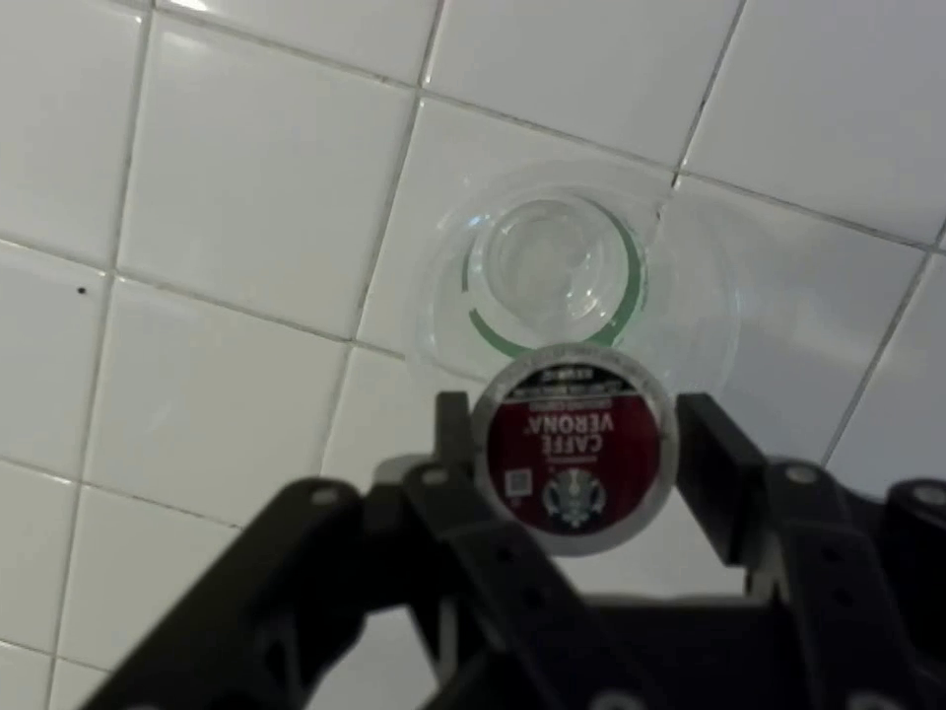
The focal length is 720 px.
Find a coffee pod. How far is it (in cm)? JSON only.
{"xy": [573, 449], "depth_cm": 17.2}
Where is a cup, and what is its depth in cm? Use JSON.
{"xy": [556, 260], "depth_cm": 31.4}
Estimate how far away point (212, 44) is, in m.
0.297
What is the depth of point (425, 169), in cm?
30.7
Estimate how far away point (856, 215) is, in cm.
30.3
